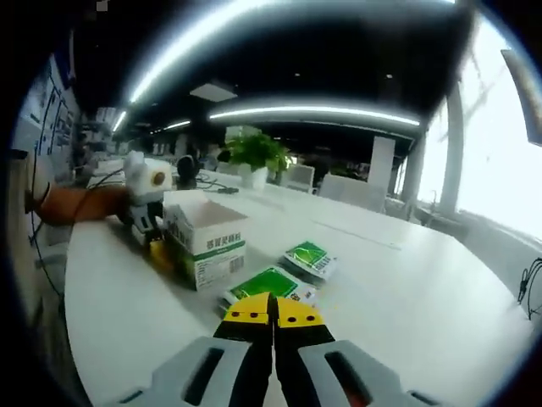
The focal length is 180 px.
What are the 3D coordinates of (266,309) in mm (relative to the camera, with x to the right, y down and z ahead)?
(-7, 53, 85)

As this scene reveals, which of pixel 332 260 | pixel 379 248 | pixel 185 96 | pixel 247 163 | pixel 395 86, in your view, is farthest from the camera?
pixel 185 96

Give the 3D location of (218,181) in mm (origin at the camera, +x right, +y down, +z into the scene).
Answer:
(-362, -156, 997)

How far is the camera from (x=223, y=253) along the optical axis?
184 mm

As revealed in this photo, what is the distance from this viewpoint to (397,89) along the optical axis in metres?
2.02

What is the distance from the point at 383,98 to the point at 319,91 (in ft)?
4.08

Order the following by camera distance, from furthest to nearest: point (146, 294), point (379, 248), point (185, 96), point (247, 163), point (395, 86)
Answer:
point (185, 96) > point (395, 86) > point (247, 163) > point (379, 248) > point (146, 294)

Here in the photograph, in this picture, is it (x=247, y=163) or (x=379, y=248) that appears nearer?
(x=379, y=248)

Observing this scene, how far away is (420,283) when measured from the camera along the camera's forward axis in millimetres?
228

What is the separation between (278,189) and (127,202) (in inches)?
37.55

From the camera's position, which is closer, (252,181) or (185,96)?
(252,181)

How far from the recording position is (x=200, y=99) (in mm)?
3470

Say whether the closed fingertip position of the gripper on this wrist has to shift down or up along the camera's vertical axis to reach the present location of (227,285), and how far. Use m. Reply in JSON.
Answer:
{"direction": "down", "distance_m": 0.033}

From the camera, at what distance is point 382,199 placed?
3.539 ft

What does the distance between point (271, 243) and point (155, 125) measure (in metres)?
5.69

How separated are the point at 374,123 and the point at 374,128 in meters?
0.24

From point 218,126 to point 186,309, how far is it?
5446mm

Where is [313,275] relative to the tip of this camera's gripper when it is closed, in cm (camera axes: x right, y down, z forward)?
(2.9, 2.5, 7.2)

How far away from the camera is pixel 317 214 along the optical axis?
0.63m

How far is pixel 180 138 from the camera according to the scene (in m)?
4.43

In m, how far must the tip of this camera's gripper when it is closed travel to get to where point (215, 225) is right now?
0.09

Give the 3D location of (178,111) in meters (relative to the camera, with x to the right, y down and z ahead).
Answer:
(-2.908, -2.775, 3.967)

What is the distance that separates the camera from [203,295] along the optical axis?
0.16 meters

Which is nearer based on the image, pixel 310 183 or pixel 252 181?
pixel 252 181

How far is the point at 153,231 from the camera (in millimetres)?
196

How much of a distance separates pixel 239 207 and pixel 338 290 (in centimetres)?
40.1

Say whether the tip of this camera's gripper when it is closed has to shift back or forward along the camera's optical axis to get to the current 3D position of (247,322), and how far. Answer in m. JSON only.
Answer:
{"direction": "back", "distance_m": 0.055}
